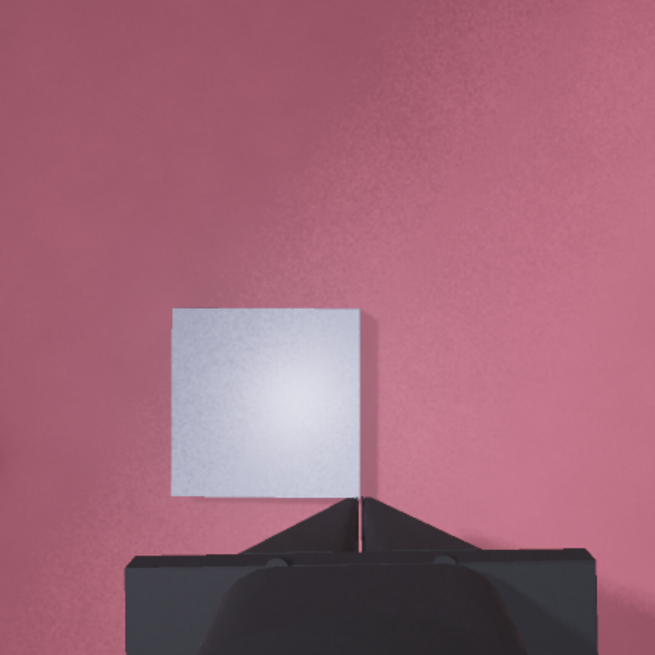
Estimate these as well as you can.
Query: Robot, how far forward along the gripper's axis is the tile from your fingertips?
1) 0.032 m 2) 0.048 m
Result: 1
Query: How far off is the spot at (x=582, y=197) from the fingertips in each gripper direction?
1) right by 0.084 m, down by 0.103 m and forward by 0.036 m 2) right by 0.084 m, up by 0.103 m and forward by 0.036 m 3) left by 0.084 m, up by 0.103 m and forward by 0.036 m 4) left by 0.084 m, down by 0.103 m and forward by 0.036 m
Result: 2
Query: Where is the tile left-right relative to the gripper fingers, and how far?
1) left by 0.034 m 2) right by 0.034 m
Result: 1
